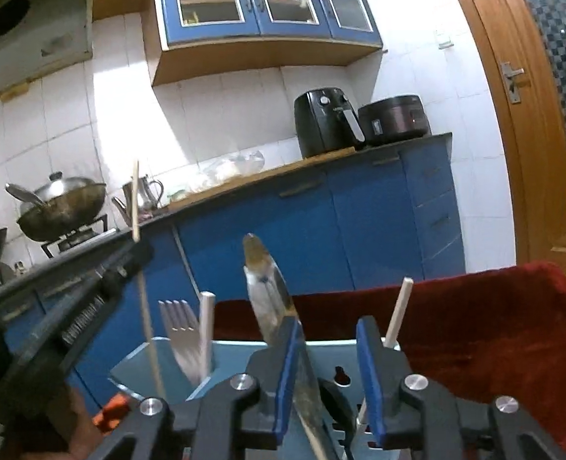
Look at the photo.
Input: What is the distance between the camera and the knife at <270, 291>?
Output: The depth is 0.162m.
Input: From where the camera stands, is the pale stick at <397, 310> or the red cloth at <499, 340> closer?
Output: Should be the pale stick.
Input: Give me the direct distance from the pale stick at <397, 310> to the surface at <252, 75>.
Output: My estimate is 1.403m.
Input: I'd like to know how much farther the surface at <402, 261> is than the fork at <180, 335> from where the camera is.
Output: The gap is 0.891m.
Input: How far are the knife at <270, 291> and the red cloth at <499, 340> from each other?
Output: The distance is about 0.222m.
Input: In terms of depth, which comes first from the camera: the surface at <282, 262> or the surface at <212, 58>?
Output: The surface at <282, 262>.
